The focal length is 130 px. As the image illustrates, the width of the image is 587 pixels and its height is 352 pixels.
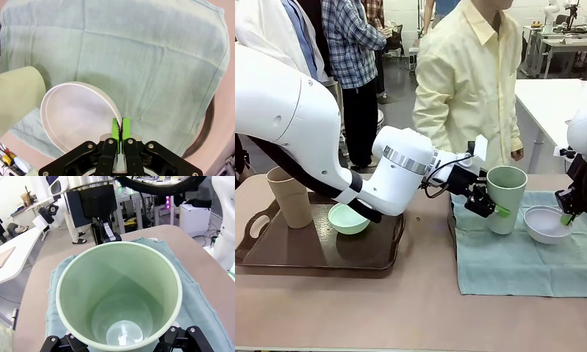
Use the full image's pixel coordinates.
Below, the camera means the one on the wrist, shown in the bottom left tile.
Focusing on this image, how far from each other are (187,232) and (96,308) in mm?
2099

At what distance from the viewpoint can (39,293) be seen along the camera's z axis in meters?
0.34

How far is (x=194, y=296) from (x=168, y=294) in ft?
0.56

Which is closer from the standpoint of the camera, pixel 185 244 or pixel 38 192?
pixel 185 244

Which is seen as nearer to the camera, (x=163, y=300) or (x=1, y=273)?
(x=163, y=300)

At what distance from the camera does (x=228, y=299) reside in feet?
0.74

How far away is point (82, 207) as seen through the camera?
0.20 metres

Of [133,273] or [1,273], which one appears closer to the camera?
[133,273]

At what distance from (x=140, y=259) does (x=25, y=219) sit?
3.92 meters

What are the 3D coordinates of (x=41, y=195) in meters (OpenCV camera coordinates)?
(-1.794, -1.688, 2.492)

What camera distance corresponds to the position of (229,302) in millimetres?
218

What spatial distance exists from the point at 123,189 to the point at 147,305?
6.903 ft

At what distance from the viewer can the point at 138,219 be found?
1.85 meters

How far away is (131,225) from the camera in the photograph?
1.95 m

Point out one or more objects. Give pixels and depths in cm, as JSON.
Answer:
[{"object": "cup", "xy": [121, 300], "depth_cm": 15.9}]

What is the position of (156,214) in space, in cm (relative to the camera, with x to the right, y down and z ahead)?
(56.0, -75.3, 178.2)

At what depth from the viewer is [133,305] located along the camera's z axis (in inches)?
6.27

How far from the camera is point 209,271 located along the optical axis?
0.29 metres
